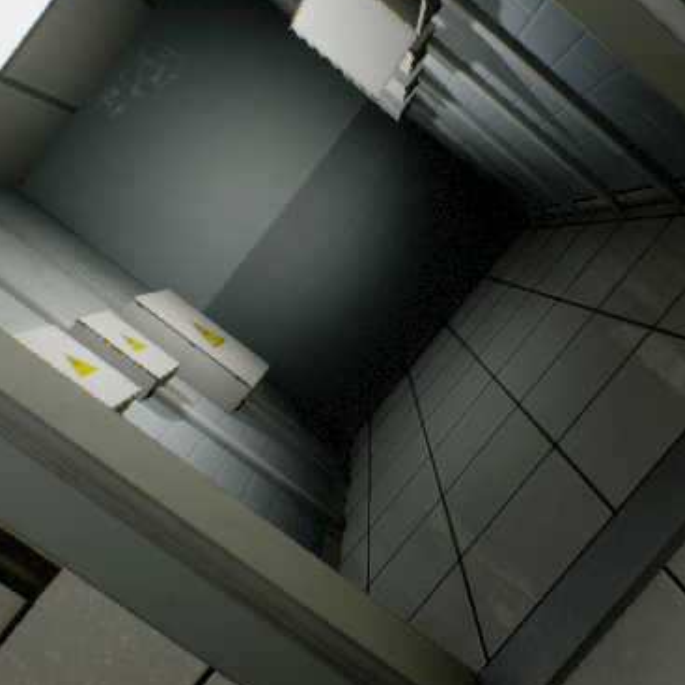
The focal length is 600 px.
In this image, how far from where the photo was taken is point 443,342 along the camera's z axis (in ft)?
14.7

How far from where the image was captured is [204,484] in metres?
1.41

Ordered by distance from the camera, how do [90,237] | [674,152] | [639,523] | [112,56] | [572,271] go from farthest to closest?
[90,237], [112,56], [572,271], [674,152], [639,523]

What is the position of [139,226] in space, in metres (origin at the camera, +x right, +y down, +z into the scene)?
(-1.59, -0.94, 4.90)

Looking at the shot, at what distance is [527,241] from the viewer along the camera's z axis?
4.27m

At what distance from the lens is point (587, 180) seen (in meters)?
2.82

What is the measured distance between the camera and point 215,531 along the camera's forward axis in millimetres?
1282

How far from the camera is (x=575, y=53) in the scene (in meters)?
1.94

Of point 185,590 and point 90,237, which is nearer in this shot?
point 185,590

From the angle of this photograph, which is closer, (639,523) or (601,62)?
(639,523)

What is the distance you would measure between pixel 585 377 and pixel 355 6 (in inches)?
71.2

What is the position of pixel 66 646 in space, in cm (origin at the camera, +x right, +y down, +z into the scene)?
(-55, 61, 131)

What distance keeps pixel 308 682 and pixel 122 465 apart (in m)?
0.58

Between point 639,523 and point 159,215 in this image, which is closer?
point 639,523

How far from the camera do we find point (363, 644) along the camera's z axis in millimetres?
1279

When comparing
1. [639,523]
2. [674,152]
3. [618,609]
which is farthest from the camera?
[674,152]

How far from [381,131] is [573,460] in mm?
3559

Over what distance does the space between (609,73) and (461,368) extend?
1.98m

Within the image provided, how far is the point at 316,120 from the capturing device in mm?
4682

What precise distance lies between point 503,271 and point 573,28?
258 centimetres

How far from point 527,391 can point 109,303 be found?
9.35 ft

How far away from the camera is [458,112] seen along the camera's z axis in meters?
3.40

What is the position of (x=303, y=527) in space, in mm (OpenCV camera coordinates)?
(-186, 968, 3269)
